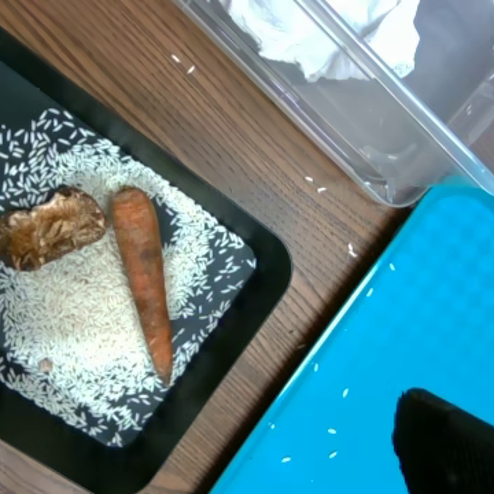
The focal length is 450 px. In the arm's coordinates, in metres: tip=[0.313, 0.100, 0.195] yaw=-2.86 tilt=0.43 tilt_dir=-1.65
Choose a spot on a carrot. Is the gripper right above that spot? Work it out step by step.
Carrot: pixel (142, 275)
Where the gripper would land: (135, 288)
Error right in the picture ≈ 0.003 m
Error up in the picture ≈ 0.008 m
Picture right, in the arm's axes = (cos(yaw), sin(yaw)) = (cos(-2.86), sin(-2.86)) = (-0.961, -0.278)
Picture up, in the arm's axes = (-sin(yaw), cos(yaw)) = (0.278, -0.961)
Move = error right · picture right + error up · picture up = 0.003 · (-0.961, -0.278) + 0.008 · (0.278, -0.961) = (-0.001, -0.009) m
New position = tip + move = (0.313, 0.100) + (-0.001, -0.009) = (0.312, 0.091) m
Distance to move = √((-0.001)² + (-0.009)²) = 0.009 m
Lined up (within 0.02 m)? 0.009 < 0.02, so yes
